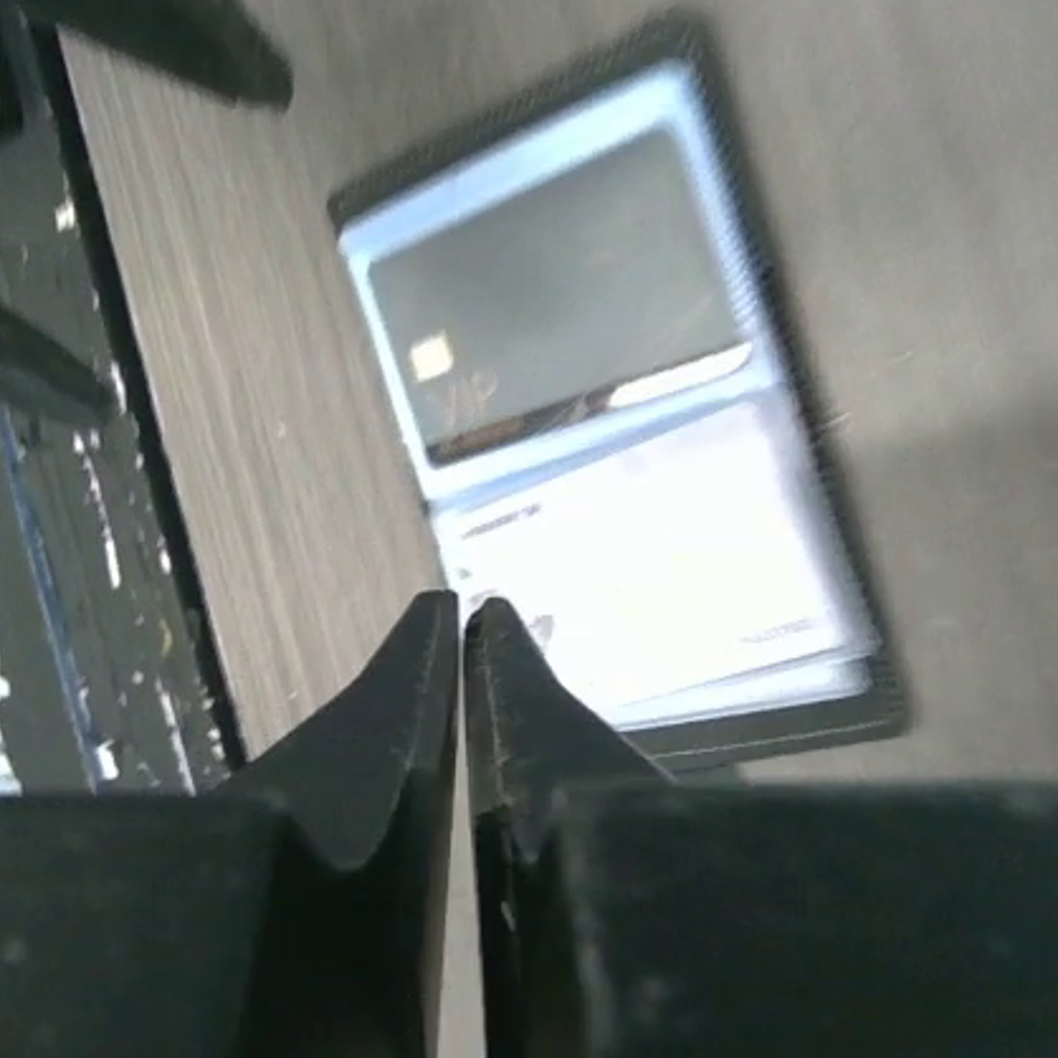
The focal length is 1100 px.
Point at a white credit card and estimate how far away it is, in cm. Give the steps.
Pixel: (651, 555)
Opposite edges: (603, 455), (689, 688)
Size in pixels = sqrt((689 - 603)^2 + (688 - 455)^2) = 248 px
Physical size: about 5.5 cm
Depth = focal length * physical size / size in pixels = 1100 * 5.5 / 248 = 24.4 cm
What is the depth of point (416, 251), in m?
0.26
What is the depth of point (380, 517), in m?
0.29
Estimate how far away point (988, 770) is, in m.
0.22
